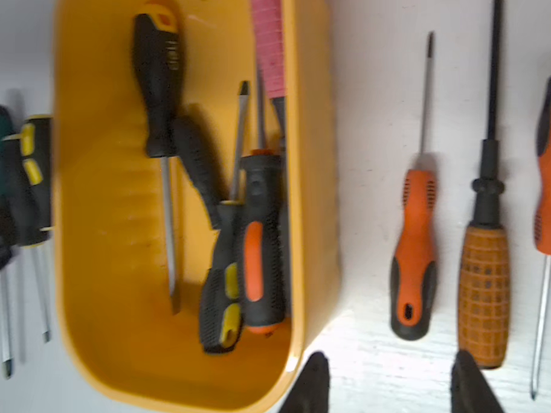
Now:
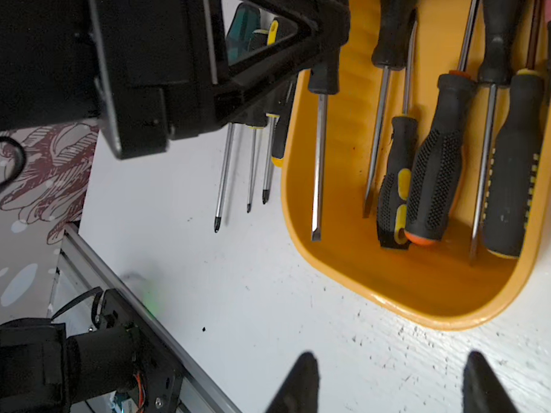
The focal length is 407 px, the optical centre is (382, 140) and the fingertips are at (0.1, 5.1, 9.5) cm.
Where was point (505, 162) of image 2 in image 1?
[284, 233]
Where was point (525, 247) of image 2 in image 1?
[295, 307]
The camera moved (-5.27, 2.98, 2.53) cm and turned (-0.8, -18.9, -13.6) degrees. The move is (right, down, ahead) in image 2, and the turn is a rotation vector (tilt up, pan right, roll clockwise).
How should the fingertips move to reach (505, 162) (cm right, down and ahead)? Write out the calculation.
Same point in image 1: (284, 233)
Lens distortion: small
With the camera's turn undone = (284, 233) rotated by (0.8, 18.9, 13.6) degrees = (401, 215)
Shift in x = 401 - 505 = -104 px
Pixels from centre = 401 - 382 = 19 px
Depth = (focal length × move right - pixels from centre × move ahead) / shift = (407 × (-5.27) - 19 × 2.53) / (-104) = (-2144.89 - 48.07) / (-104) = -2192.96 / (-104) = 21.1 cm
Right of the camera = (x - centre x) × depth / focal length = (505 - 382) × 21.1 / 407 = 6.4 cm
Down from the camera = (y - centre y) × depth / focal length = (162 - 140) × 21.1 / 407 = 1.1 cm
Offset = (right, down, depth) - fingertips = (6.4, 1.1, 21.1) - (0.1, 5.1, 9.5) = (6.3, -4.0, 11.6) cm
Would closing now pinch that exact spot? no
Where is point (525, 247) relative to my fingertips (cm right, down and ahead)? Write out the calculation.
Same point in image 1: (295, 307)
Lens distortion: small
With the camera's turn undone = (295, 307) rotated by (0.8, 18.9, 13.6) degrees = (395, 287)
Shift in x = 395 - 525 = -130 px
Pixels from centre = 395 - 382 = 13 px
Depth = (focal length × move right - pixels from centre × move ahead) / shift = (407 × (-5.27) - 13 × 2.53) / (-130) = (-2144.89 - 32.89) / (-130) = -2177.78 / (-130) = 16.8 cm
Right of the camera ≈ 5.9 cm
Down from the camera ≈ 4.1 cm
Offset = (right, down, depth) - fingertips = (5.9, 4.1, 16.8) - (0.1, 5.1, 9.5) = (5.8, -1.0, 7.3) cm
Would closing now pinch that exact spot? no
